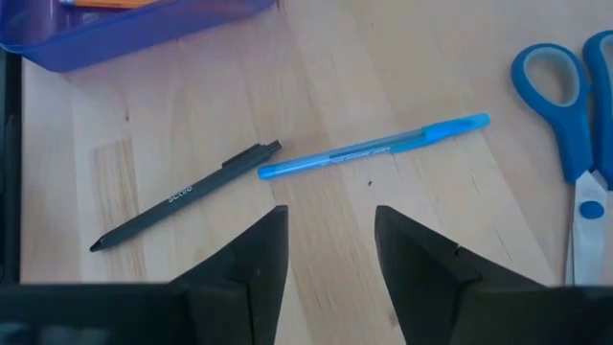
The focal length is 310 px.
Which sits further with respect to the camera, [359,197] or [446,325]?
[359,197]

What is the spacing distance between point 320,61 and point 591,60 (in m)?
0.174

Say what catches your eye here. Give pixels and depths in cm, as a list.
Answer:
- blue pen [374,147]: 20.3 cm

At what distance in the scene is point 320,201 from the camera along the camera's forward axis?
7.88 inches

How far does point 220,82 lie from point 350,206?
13.5 centimetres

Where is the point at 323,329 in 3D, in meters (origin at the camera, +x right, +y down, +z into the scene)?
(0.011, 0.091, 0.179)

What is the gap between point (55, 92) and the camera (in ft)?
0.844

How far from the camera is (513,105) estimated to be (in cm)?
20.0

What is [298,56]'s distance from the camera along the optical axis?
23.4 cm

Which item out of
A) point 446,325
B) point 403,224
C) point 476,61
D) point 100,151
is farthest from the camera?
point 100,151

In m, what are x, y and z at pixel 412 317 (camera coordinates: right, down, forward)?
(0.027, 0.037, 0.078)

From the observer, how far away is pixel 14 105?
258 mm

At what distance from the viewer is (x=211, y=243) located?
0.663 feet

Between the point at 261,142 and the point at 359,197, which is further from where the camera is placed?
the point at 261,142

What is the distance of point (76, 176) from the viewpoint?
0.231 metres

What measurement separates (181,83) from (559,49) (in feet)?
0.861

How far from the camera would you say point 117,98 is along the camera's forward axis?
0.808 ft

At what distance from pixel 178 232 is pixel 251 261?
160 millimetres
